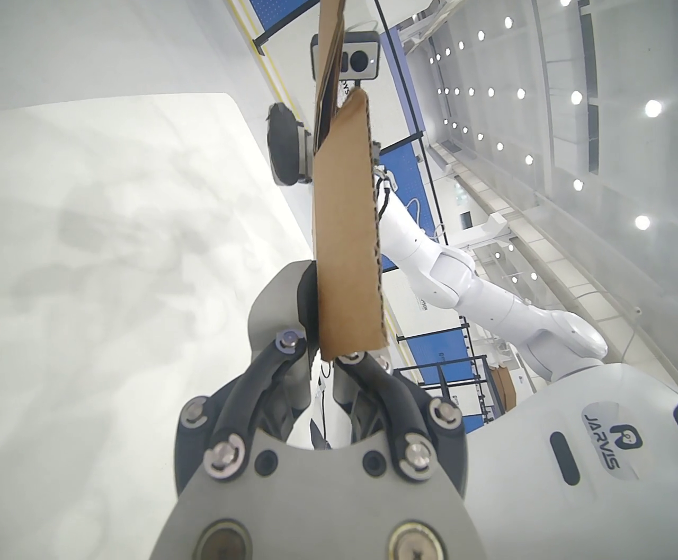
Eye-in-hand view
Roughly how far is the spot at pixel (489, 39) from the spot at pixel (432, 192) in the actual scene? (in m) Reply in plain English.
4.31 meters or so.

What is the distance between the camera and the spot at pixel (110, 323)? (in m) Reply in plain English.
It's roughly 0.23 meters from the lens.

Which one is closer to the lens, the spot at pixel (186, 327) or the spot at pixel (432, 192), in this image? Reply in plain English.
The spot at pixel (186, 327) is closer to the camera.

